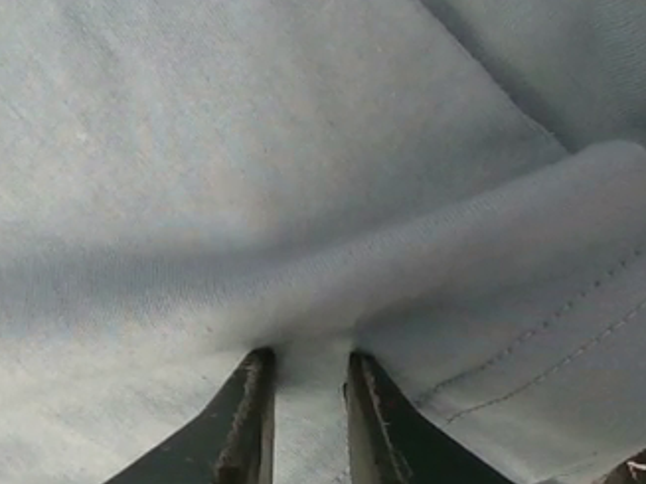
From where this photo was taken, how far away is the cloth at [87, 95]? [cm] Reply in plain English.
It's 14.7cm away.

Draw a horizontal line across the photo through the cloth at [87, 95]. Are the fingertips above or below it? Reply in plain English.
In the photo, the fingertips are below the cloth at [87, 95].

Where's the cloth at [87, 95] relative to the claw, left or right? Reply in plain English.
I'd say left.

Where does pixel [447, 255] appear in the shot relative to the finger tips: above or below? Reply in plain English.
In the shot, pixel [447, 255] is above the finger tips.

